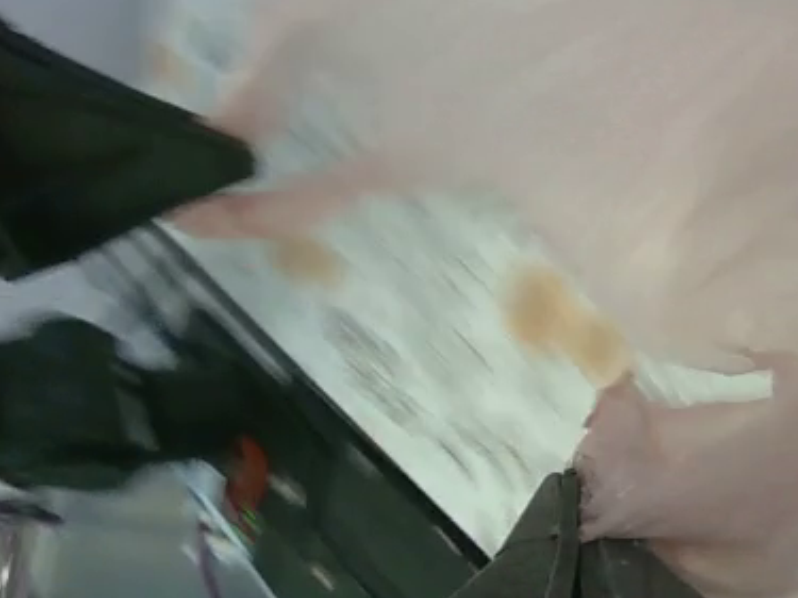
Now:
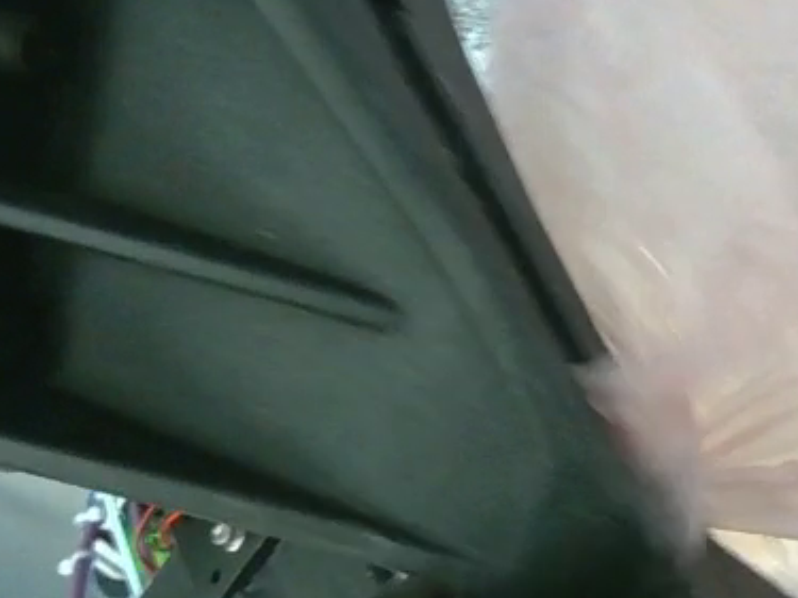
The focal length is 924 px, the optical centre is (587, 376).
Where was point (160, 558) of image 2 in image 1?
[256, 526]
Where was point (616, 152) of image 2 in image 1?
[457, 128]
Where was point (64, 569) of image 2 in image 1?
[193, 558]
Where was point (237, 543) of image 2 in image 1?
[303, 498]
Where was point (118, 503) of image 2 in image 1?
[212, 496]
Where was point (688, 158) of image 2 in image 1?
[503, 119]
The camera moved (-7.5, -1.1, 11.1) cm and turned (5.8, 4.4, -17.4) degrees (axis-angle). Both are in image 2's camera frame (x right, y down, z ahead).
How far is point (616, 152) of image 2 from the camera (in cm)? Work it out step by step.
Same point in image 1: (457, 128)
Lens distortion: small
With the camera's turn undone = (457, 128) rotated by (-5.8, -4.4, 17.4) degrees = (454, 185)
Disparity in x = 454 − 616 = -162 px
Pixels from centre = 454 − 587 = -133 px
Depth = (focal length × move right − pixels from centre × move ahead) / disparity = (924 × (-7.5) − (-133) × 11.1) / (-162) = (-6930 − (-1476.3)) / (-162) = -5453.7 / (-162) = 33.7 cm
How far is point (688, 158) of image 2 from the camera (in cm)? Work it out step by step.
Same point in image 1: (503, 119)
Lens distortion: small
With the camera's turn undone = (503, 119) rotated by (-5.8, -4.4, 17.4) degrees = (500, 191)
Disparity in x = 500 − 688 = -188 px
Pixels from centre = 500 − 587 = -87 px
Depth = (focal length × move right − pixels from centre × move ahead) / disparity = (924 × (-7.5) − (-87) × 11.1) / (-188) = (-6930 − (-965.7)) / (-188) = -5964.3 / (-188) = 31.7 cm
